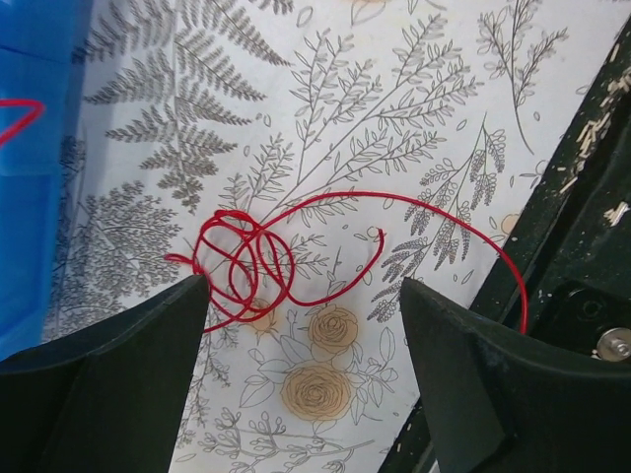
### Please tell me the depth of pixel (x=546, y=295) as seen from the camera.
0.201 metres

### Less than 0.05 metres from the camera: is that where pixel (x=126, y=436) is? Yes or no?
No

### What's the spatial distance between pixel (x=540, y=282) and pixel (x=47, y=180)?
0.237 metres

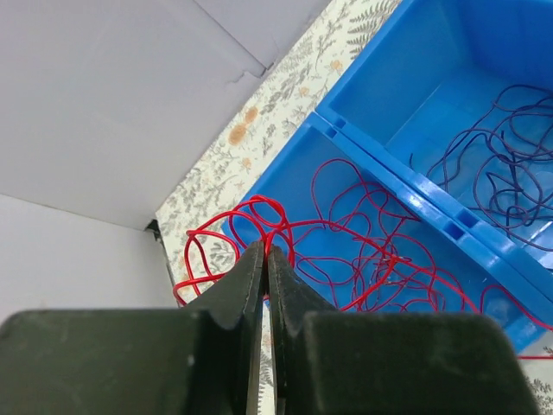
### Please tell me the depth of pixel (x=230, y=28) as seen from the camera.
0.509 metres

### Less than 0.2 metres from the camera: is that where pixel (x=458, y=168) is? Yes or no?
No

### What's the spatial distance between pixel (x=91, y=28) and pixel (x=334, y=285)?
0.447 metres

